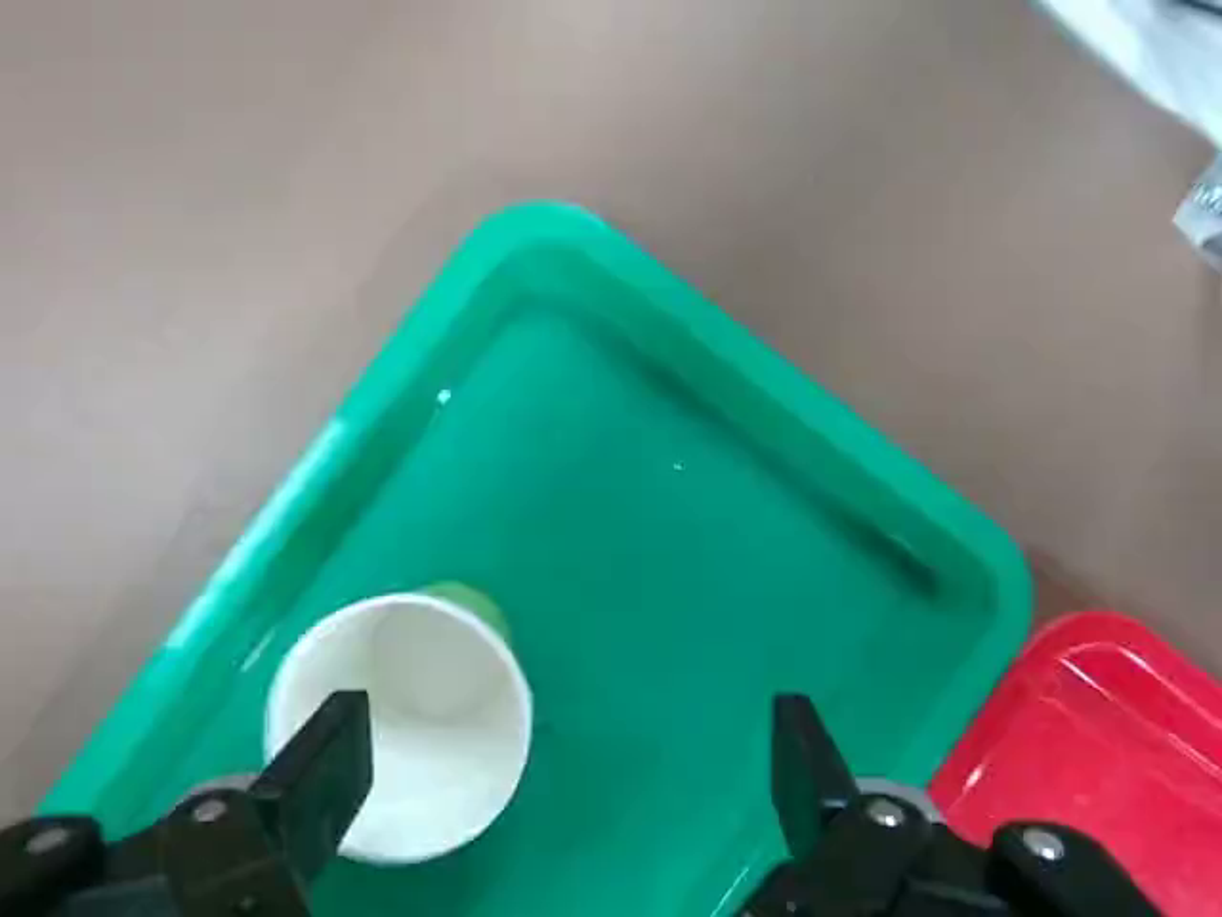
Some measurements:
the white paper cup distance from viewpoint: 242mm
